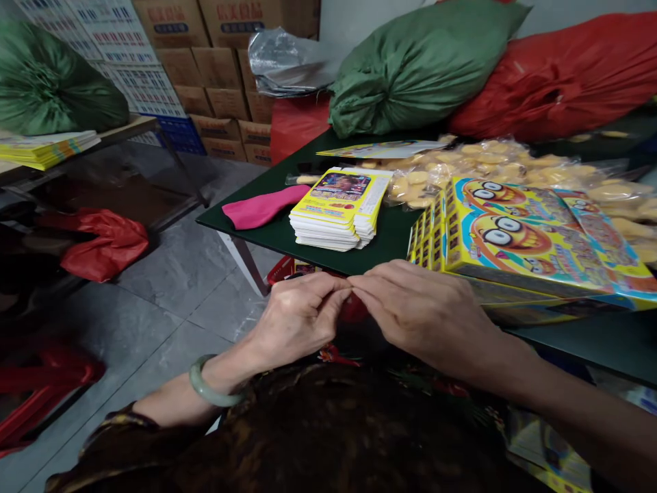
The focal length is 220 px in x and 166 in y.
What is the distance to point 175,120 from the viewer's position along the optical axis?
1596mm

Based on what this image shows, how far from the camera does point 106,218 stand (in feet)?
3.095

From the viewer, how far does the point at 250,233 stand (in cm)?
42.6

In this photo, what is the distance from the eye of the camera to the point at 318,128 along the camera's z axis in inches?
44.13

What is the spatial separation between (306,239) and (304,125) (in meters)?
1.167

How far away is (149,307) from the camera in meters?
0.994

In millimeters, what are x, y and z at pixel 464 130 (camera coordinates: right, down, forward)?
(432, -505, 796)

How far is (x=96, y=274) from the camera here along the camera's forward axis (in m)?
0.967

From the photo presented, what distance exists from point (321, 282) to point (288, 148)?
1.454 metres

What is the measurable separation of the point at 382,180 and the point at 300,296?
0.371 m

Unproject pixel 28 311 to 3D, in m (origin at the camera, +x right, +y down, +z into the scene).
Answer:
(-1.482, 0.429, 0.819)

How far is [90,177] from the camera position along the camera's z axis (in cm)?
86.7

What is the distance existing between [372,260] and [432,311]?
0.281m

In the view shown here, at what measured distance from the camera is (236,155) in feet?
6.195

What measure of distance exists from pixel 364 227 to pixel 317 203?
0.330 feet

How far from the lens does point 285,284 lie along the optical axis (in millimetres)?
172

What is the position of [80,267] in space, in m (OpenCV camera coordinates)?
(-1.359, 0.158, 0.960)

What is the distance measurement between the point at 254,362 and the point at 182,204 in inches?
66.29
